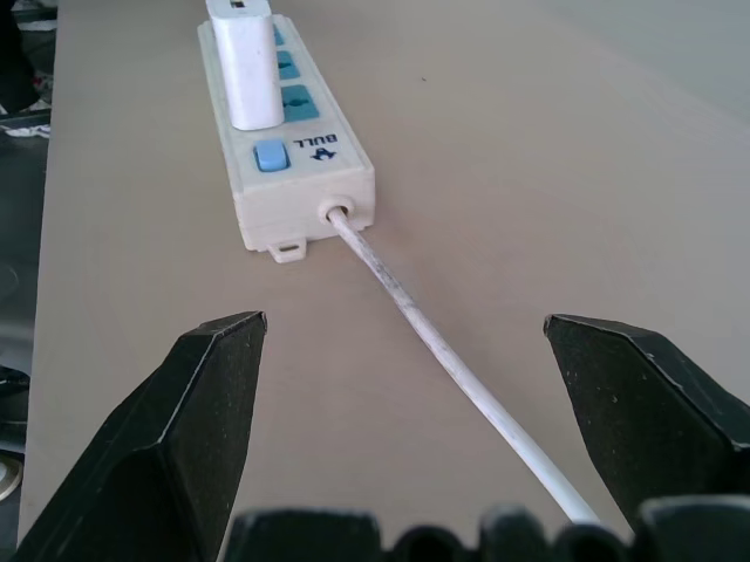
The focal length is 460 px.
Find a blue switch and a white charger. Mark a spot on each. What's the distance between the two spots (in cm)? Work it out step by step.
Blue switch: pixel (270, 153), depth ≈ 19.3 cm
White charger: pixel (245, 66), depth ≈ 18.6 cm
Difference across the image ≈ 3.5 cm
Depth difference = 19.3 − 18.6 = 0.7 cm
Straight-line distance = √(difference across the image² + depth difference²) = √(3.5² + 0.7²) = 3.6 cm
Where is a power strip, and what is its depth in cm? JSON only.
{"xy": [288, 176], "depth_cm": 19.0}
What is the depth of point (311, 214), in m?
0.201
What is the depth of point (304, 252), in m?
0.216
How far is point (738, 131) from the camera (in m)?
0.329
